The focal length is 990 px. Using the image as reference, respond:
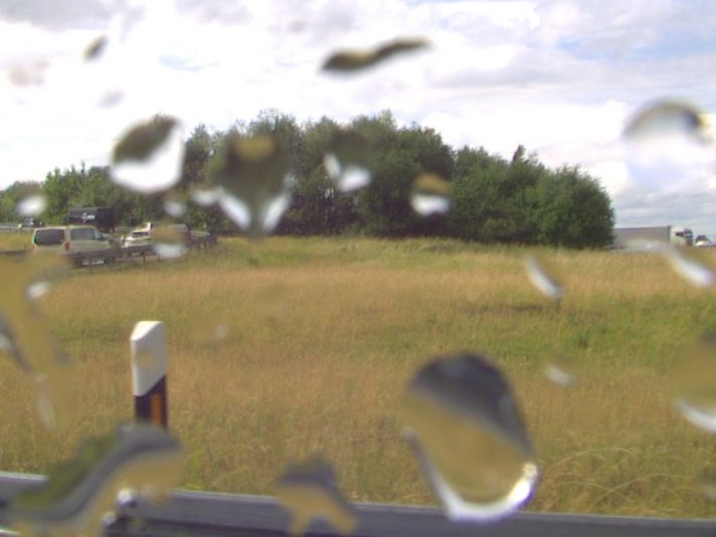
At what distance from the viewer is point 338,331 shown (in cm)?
2445

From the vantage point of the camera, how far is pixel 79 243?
143ft

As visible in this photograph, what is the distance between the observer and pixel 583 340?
74.1ft

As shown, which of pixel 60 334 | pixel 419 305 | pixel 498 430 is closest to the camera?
pixel 498 430

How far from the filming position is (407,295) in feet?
100

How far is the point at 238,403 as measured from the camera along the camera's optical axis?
1099cm

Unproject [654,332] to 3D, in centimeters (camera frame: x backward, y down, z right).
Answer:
(-2391, 144, 687)

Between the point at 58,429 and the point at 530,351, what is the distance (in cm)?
1344

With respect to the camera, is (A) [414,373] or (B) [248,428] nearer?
(B) [248,428]

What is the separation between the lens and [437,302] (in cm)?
2950

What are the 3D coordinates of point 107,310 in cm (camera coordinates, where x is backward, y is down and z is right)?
(-2554, 106, -665)

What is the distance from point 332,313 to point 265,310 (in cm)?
184

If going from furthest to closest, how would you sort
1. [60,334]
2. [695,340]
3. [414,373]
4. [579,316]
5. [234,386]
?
1. [579,316]
2. [695,340]
3. [60,334]
4. [414,373]
5. [234,386]

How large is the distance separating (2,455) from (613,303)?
23.3m

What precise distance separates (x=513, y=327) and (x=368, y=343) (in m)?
4.34

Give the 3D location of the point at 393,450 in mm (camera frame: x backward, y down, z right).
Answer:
(-9723, 1705, 332)

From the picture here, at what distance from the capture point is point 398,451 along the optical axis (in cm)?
923

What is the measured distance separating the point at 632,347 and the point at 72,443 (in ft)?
52.5

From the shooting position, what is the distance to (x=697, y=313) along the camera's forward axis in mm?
25599

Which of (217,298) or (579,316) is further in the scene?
(217,298)

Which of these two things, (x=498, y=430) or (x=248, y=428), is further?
(x=498, y=430)

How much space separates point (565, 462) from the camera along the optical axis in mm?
8934

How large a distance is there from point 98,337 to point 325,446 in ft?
43.3
